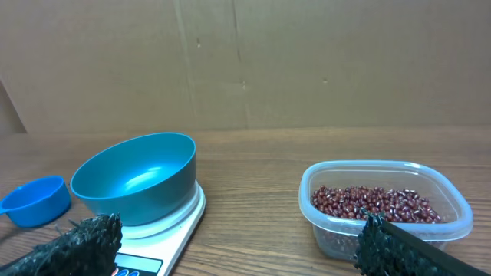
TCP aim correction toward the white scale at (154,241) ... Left: 11.3 centimetres and down: 17.9 centimetres
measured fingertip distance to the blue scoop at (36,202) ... 43.4 centimetres
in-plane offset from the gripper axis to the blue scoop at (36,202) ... Left: 32.1 centimetres and down: 18.0 centimetres
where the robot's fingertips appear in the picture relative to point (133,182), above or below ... Below
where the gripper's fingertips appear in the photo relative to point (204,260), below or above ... Above
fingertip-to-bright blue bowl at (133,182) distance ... 36.0 centimetres
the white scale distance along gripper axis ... 15.6 centimetres
